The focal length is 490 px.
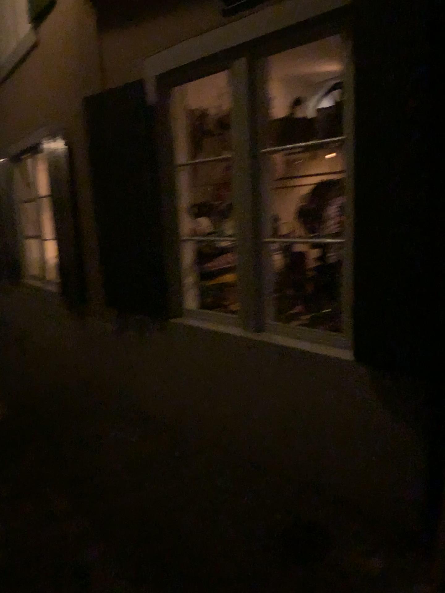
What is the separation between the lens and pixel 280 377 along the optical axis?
2680 mm

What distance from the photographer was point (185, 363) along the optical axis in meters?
3.25

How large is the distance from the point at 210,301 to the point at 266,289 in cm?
79

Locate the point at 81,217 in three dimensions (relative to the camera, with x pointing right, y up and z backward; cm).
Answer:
(-122, 63, -431)

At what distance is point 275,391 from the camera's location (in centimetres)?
272

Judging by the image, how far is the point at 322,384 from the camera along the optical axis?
2.48 metres

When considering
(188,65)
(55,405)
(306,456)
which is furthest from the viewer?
(55,405)

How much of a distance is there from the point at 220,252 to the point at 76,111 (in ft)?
5.76

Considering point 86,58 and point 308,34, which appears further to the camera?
point 86,58

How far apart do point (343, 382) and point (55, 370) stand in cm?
334

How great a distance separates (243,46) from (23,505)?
2.71 m

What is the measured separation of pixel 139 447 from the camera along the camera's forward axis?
10.5ft

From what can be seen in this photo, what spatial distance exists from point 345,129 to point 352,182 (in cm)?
28

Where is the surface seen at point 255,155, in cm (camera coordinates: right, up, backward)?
(18, 73, -268)

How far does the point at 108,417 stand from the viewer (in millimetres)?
3721

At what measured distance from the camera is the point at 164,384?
3.47 meters

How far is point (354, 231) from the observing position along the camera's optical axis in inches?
85.6

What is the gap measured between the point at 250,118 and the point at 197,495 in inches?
80.2

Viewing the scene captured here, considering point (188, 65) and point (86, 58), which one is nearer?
point (188, 65)

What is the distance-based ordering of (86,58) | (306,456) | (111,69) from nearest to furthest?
1. (306,456)
2. (111,69)
3. (86,58)

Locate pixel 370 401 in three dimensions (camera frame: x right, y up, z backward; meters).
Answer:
(0.69, -0.51, -2.28)

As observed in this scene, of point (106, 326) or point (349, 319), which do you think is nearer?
point (349, 319)

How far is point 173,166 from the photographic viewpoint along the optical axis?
3.15 meters
